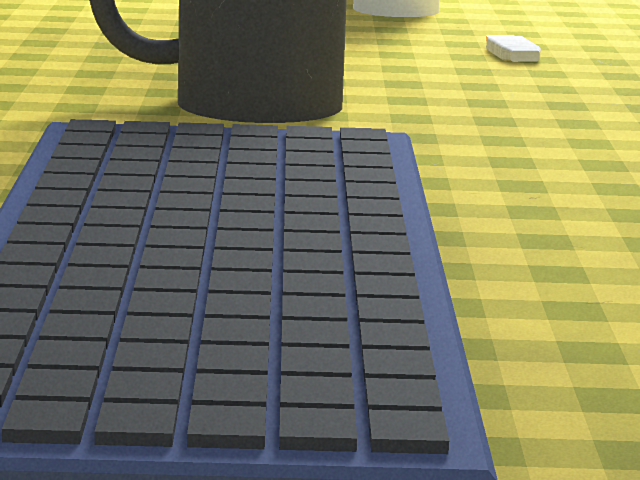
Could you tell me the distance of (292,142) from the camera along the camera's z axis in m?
0.624

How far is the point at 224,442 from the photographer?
378mm

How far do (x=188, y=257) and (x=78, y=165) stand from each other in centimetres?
10.3

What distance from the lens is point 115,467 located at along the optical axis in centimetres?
37.0

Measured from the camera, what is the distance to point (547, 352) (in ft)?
1.580

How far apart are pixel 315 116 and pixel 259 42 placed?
3.9 cm

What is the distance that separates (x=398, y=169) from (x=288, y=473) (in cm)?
24.7

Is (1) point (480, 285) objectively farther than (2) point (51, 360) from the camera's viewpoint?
Yes

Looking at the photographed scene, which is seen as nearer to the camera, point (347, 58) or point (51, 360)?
point (51, 360)

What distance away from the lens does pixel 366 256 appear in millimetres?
500

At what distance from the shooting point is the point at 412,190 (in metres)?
0.580

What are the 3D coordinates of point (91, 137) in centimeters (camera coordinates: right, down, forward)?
(-7.7, -3.5, 62.1)

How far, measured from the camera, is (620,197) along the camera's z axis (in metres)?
0.635

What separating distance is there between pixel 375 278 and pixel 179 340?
0.070 metres

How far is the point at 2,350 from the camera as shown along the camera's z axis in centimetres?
42.0

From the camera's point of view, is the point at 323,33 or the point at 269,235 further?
the point at 323,33

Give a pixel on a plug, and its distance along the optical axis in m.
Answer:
(513,48), 0.862 m

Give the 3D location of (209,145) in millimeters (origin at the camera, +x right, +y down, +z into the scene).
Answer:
(-37, -32, 616)
